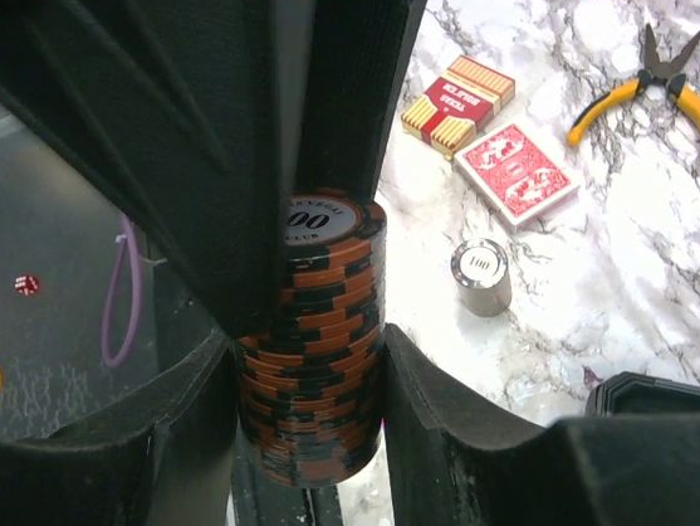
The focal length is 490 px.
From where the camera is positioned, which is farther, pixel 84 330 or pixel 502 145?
pixel 84 330

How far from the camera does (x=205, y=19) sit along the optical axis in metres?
0.065

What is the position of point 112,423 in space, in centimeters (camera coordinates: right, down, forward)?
(-3.7, 2.5, 7.5)

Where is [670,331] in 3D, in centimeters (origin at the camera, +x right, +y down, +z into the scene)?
(23.6, 5.1, 36.6)

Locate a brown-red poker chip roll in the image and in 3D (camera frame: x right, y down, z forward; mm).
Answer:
(321, 295), at (-6, 6, 99)

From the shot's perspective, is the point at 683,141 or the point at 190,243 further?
the point at 683,141

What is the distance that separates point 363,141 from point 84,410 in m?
0.477

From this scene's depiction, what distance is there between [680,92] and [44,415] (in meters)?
0.665

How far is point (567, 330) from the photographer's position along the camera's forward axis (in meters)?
0.387

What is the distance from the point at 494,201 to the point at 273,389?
0.355 metres

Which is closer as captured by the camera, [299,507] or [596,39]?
[299,507]

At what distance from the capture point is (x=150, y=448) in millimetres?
70

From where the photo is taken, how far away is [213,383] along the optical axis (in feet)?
0.344

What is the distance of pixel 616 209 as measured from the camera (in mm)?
413

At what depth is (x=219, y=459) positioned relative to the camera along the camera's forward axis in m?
0.110

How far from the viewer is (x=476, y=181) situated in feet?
1.437

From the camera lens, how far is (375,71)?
11.3cm
